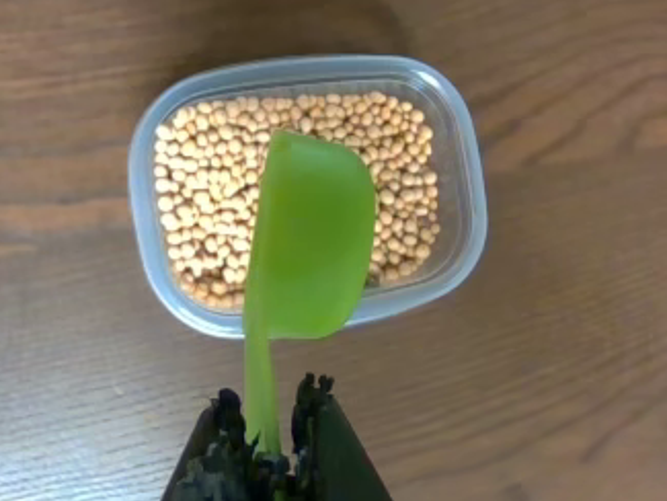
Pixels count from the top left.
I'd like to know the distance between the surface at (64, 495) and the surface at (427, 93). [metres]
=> 0.268 m or so.
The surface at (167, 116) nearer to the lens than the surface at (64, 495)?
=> Yes
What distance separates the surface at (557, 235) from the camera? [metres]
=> It's about 0.420 m away.
